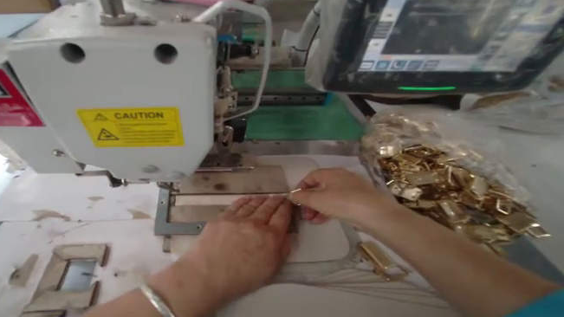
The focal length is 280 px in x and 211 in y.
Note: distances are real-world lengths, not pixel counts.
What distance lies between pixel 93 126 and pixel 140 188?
0.20 metres

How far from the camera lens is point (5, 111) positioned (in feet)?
0.45

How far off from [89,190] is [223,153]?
19.5 centimetres

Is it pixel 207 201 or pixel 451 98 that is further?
pixel 451 98

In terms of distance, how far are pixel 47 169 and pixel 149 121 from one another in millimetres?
118

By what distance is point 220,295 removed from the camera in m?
0.21

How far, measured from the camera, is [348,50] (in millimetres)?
284

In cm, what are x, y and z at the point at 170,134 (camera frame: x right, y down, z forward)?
(-7.4, -2.1, 17.3)

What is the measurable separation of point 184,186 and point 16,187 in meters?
0.22

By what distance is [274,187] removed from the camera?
0.37 m

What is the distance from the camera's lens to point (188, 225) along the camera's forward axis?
29.6 centimetres

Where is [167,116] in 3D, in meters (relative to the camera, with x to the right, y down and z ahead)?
(-0.071, -0.035, 0.161)

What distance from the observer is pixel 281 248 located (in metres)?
0.27

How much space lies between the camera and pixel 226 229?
258 mm

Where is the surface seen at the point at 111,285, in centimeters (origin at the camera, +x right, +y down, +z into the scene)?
(-16.1, 16.4, 23.1)

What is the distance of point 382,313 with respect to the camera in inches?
10.39

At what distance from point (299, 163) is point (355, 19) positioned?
238mm

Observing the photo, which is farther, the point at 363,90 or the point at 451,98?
the point at 451,98

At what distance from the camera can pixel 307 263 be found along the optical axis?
11.86 inches

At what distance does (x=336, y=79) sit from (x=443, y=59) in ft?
0.33
